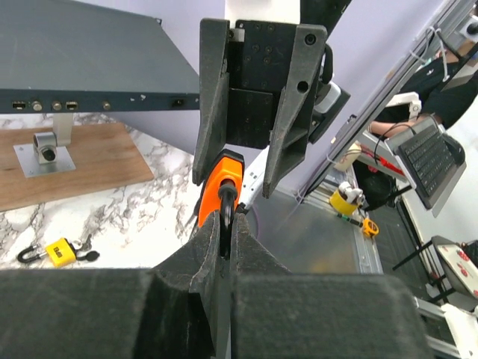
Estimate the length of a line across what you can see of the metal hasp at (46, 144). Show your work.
True size ~ 12.3 cm
Edge pixels: (15, 150), (70, 141)
Size in the image = sqrt((70 - 15)**2 + (150 - 141)**2) = 56 px
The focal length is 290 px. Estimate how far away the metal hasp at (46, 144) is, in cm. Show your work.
Distance = focal length * true size / size in the image = 290 * 12.3 / 56 = 63.7 cm
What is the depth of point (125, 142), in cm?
80.8
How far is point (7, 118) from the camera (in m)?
0.711
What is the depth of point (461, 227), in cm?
227.8
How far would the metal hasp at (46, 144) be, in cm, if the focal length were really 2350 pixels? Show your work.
Distance = focal length * true size / size in the image = 2350 * 12.3 / 56 = 516.2 cm
